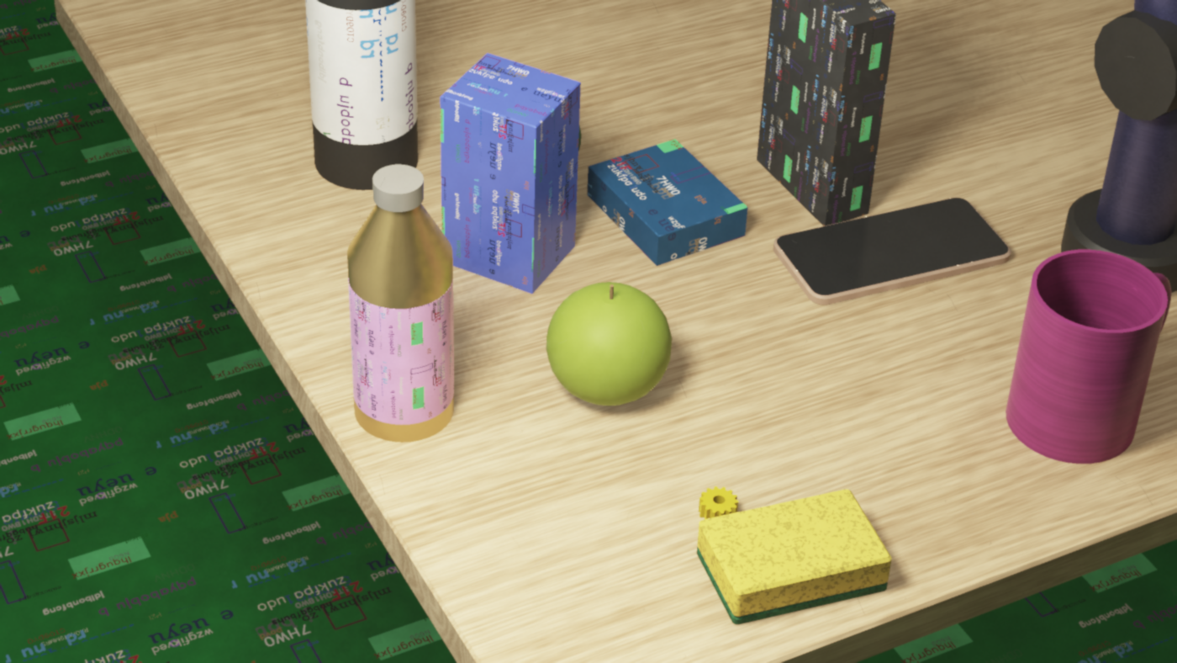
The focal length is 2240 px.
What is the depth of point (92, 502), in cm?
242.0
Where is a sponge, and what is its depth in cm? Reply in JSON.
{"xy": [793, 556], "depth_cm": 130.5}
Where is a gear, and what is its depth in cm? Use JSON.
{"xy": [717, 503], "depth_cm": 137.2}
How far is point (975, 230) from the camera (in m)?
1.591
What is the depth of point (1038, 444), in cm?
141.9
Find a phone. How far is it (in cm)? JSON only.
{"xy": [890, 251], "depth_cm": 157.0}
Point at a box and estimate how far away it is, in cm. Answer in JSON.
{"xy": [509, 171], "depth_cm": 147.7}
